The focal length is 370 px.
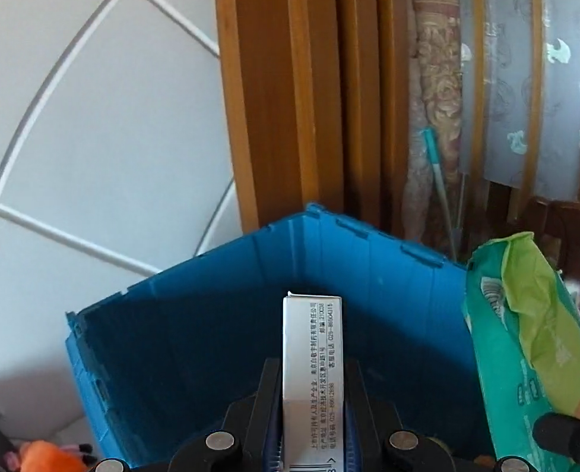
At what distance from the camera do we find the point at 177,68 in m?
0.597

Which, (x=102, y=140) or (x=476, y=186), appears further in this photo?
(x=476, y=186)

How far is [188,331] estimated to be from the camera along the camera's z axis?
1.638ft

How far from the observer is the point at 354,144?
773mm

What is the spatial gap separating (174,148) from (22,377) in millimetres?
507

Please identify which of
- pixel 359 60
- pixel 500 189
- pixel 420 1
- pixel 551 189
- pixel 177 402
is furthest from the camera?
pixel 500 189

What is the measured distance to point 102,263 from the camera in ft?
1.943

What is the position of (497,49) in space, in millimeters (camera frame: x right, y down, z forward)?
(716, -688, 1031)

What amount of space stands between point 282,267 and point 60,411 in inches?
20.86

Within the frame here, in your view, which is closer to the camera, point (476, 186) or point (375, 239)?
point (375, 239)

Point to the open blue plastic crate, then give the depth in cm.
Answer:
(177, 343), 49.0 cm

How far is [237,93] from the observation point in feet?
1.938

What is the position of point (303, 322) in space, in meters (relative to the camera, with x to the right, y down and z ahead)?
(0.004, 0.025, 0.106)

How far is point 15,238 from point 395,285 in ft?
1.922

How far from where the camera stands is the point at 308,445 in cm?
8.9

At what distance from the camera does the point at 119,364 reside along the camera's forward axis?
0.434 metres

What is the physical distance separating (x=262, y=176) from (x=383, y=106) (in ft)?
1.254

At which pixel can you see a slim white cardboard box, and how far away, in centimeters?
(313, 403), 9.6 centimeters

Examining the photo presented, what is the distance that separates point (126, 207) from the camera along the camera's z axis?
601mm
